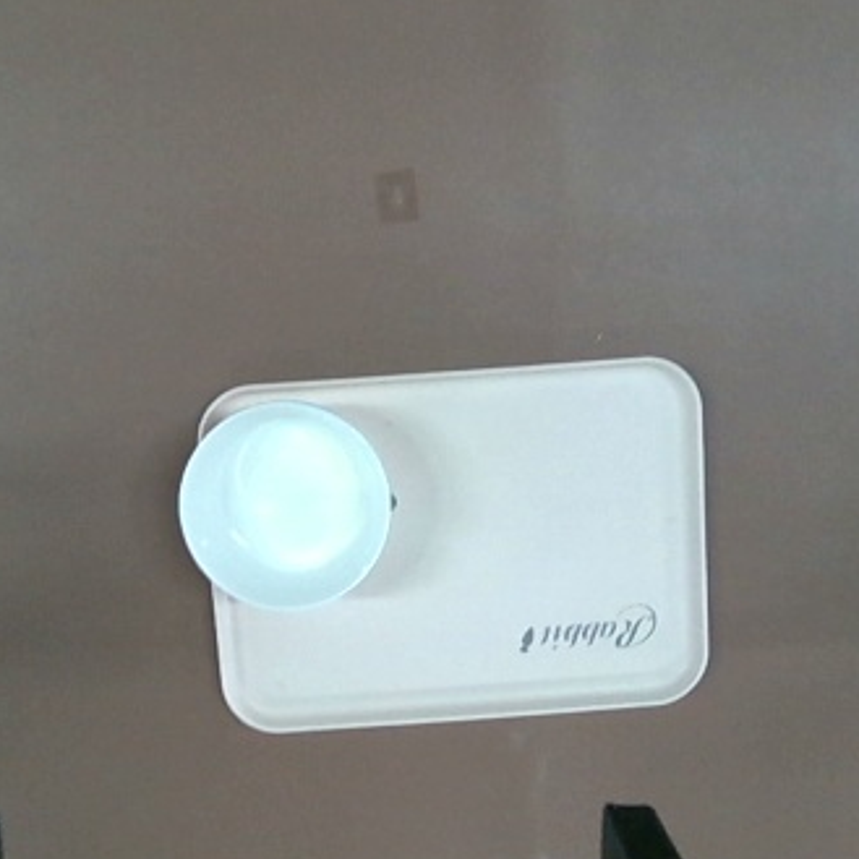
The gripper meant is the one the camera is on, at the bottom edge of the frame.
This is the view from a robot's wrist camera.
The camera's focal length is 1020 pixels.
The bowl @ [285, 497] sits 17.6 inches from the gripper's fingertips.
